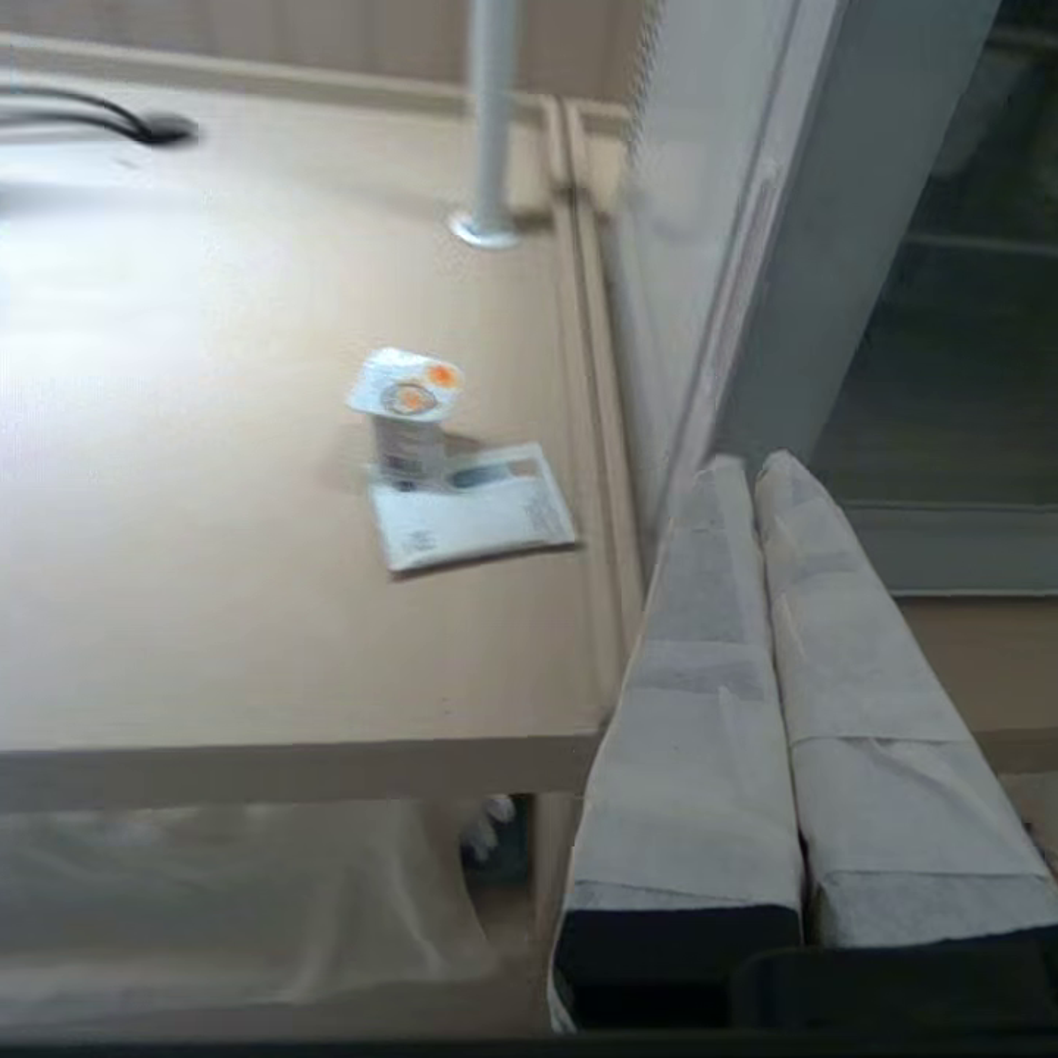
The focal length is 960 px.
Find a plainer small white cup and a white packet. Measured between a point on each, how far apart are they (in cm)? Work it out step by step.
Plainer small white cup: pixel (410, 384), depth ≈ 60.5 cm
White packet: pixel (488, 509), depth ≈ 62.3 cm
Difference in the image plane ≈ 9.1 cm
Depth difference = 62.3 - 60.5 = 1.8 cm
Straight-line distance = √(difference in the image plane² + depth difference²) = √(9.1² + 1.8²) = 9.3 cm
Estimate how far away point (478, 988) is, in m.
0.94
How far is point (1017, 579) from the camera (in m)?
0.64
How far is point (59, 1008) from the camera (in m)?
0.82
